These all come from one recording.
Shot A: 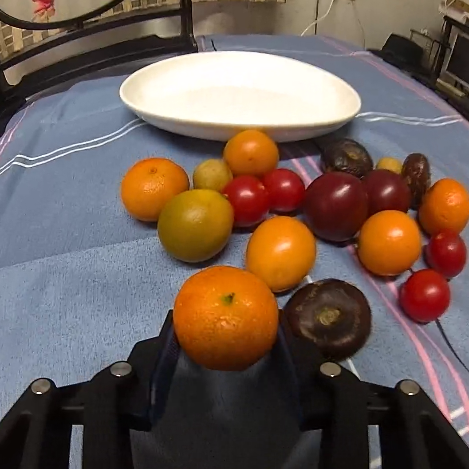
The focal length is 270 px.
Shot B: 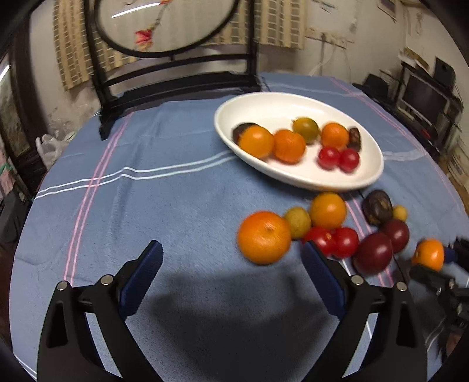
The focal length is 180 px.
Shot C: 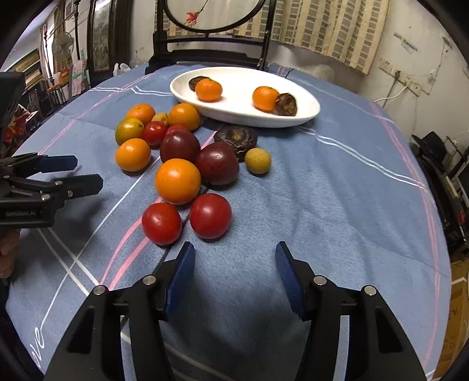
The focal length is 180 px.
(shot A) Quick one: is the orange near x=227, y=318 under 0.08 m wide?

yes

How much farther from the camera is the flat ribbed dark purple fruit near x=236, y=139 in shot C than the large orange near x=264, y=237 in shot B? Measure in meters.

0.053

